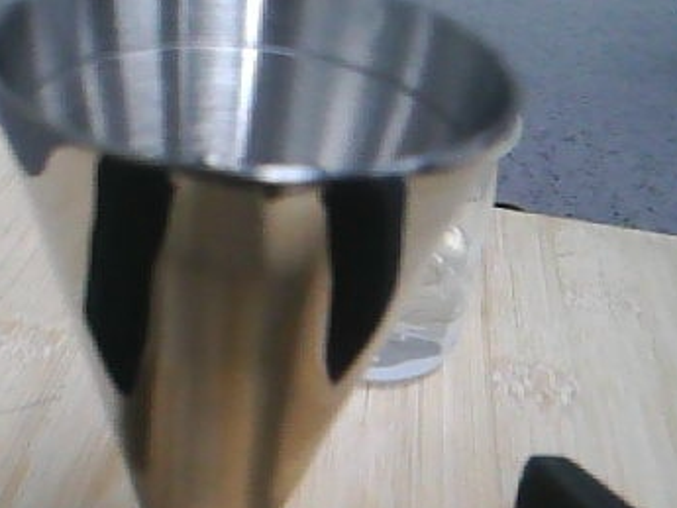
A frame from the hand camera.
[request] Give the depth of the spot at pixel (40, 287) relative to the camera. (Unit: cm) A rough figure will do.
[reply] Looks like 24 centimetres.
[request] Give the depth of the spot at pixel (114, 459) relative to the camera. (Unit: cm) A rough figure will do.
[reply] Looks like 20 centimetres.
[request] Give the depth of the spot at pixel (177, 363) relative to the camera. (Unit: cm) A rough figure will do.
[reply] Looks like 8 centimetres.
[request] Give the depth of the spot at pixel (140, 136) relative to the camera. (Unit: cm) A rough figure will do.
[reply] Looks like 10 centimetres.
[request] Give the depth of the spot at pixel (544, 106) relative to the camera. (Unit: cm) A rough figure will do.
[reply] Looks like 43 centimetres.
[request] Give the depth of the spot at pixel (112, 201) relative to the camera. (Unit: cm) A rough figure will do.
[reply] Looks like 7 centimetres.
